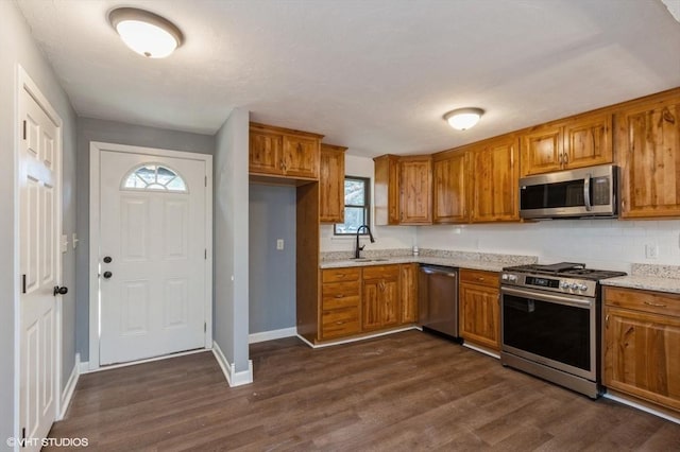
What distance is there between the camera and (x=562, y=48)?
1907mm

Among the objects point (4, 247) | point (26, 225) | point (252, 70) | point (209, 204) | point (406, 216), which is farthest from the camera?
point (406, 216)

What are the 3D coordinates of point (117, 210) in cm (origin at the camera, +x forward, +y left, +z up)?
(320, 218, 15)

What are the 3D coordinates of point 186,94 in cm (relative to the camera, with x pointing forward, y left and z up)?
(256, 121, 103)

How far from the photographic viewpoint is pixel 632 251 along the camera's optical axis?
9.55ft

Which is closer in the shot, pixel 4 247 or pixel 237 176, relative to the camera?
pixel 4 247

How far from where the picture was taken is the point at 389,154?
14.9 ft

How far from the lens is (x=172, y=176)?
345cm

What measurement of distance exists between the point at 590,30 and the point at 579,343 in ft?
7.53

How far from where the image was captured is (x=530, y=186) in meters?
3.28

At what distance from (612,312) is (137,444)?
348cm

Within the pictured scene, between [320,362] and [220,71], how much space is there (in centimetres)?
273

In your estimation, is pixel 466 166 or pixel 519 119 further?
pixel 466 166

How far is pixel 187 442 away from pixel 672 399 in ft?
10.7

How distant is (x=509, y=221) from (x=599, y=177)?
3.05 ft

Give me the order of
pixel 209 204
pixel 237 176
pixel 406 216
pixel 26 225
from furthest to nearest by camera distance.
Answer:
pixel 406 216, pixel 209 204, pixel 237 176, pixel 26 225

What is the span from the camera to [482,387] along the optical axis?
2.78m

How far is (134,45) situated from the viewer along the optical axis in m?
1.70

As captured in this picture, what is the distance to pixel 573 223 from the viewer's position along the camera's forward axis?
331 cm

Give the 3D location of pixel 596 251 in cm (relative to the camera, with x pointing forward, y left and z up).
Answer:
(314, -247, -25)

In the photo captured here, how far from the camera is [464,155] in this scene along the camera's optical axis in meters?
4.06

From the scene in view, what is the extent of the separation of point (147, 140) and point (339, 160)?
2103 millimetres

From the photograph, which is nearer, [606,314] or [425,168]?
[606,314]
